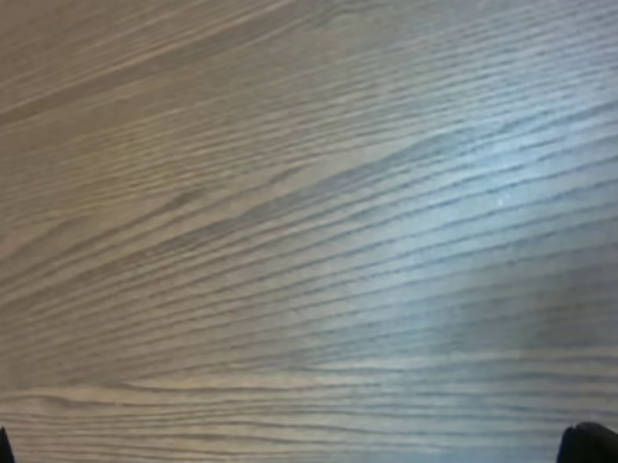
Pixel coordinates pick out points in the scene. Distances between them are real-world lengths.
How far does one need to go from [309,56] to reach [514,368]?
213 millimetres

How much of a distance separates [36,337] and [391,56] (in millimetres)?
322

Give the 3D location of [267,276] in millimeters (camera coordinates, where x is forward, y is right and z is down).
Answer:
(364, -26, 28)

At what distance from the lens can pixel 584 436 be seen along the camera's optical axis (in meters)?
0.089

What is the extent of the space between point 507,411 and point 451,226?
104mm

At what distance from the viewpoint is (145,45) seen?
393 millimetres

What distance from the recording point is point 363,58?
1.123 ft

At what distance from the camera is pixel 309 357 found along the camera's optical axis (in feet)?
1.164

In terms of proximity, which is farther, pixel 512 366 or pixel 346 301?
pixel 346 301

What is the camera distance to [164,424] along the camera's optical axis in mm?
390

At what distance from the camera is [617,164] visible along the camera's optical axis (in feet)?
0.980

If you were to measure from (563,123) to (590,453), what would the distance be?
0.253m

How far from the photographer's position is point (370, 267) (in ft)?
1.121

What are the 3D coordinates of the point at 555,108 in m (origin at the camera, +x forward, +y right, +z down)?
(0.308, 0.127, -0.063)

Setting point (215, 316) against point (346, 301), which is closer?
point (346, 301)

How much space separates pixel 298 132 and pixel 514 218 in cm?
13.4

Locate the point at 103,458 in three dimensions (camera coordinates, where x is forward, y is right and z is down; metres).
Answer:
(0.408, -0.147, 0.162)

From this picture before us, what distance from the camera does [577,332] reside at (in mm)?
305

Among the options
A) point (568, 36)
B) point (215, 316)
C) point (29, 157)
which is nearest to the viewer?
point (568, 36)

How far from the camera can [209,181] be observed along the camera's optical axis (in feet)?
1.236

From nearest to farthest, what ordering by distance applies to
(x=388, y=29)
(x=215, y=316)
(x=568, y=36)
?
(x=568, y=36)
(x=388, y=29)
(x=215, y=316)

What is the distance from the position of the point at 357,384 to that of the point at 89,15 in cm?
31.3

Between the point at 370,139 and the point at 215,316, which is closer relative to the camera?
the point at 370,139
